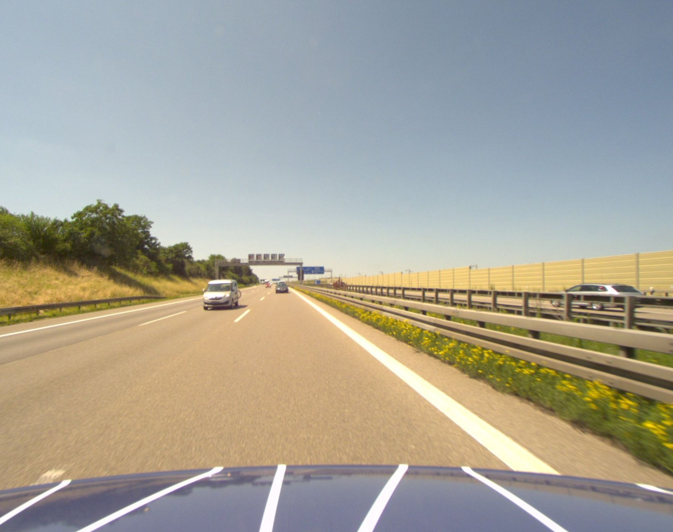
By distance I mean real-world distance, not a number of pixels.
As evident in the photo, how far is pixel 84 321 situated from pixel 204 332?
9174 mm

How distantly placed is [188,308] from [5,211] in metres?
27.3

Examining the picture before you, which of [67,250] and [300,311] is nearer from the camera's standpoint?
[300,311]

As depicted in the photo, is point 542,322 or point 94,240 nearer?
point 542,322

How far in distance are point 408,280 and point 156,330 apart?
7372 cm

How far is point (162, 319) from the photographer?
16.2 meters

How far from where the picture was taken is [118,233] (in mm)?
42046

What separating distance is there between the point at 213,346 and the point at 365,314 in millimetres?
6271

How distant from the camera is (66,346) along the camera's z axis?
9113mm

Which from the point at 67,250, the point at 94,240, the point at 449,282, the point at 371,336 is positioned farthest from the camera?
the point at 449,282

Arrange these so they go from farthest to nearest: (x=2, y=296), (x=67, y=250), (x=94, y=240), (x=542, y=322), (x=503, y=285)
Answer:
(x=503, y=285), (x=94, y=240), (x=67, y=250), (x=2, y=296), (x=542, y=322)

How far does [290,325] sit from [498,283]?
43.0m

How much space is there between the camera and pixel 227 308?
72.6ft

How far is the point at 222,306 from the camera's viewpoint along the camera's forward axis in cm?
2019

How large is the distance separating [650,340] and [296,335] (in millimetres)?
7680

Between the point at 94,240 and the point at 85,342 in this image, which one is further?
the point at 94,240

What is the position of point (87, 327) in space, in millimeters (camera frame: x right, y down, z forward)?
(-10416, 2541, 13376)

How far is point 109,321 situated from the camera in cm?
1584

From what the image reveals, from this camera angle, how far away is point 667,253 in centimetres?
3025

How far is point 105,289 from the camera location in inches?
1301

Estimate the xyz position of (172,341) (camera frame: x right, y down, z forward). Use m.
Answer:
(-4.90, 2.23, 9.85)

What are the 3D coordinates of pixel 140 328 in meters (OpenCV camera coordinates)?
(-7.82, 2.46, 13.02)

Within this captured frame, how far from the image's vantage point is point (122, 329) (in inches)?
491
